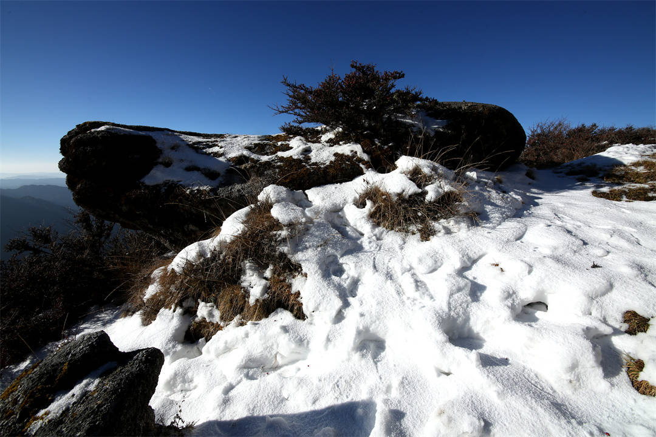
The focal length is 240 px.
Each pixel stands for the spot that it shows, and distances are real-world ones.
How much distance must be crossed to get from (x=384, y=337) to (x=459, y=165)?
3.67 m

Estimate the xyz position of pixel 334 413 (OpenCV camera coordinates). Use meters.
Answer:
(0.05, 1.45, 1.79)

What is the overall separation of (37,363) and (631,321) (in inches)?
172

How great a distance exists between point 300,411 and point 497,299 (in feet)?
6.56

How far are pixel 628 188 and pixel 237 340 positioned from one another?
651 centimetres

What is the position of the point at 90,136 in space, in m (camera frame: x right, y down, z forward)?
(-3.69, -1.28, 3.74)

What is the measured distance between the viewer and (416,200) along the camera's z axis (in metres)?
3.39

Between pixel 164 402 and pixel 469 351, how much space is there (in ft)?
8.54

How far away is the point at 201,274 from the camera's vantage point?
9.86 ft

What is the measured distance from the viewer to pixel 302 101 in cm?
468

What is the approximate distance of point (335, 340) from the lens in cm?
224

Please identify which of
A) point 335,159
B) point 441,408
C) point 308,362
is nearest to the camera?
point 441,408

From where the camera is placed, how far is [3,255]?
28.7 metres

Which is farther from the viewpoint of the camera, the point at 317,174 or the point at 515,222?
the point at 317,174

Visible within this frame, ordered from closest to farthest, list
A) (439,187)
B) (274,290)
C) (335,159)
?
(274,290) < (439,187) < (335,159)

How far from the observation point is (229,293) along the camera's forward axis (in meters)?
2.80

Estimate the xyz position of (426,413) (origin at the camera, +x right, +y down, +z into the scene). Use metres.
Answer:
(0.69, 1.36, 1.69)

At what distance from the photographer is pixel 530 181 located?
4902 mm

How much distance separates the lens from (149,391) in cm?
153

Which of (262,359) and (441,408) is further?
(262,359)

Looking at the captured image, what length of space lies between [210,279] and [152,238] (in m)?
4.44

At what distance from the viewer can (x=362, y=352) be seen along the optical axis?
214 cm
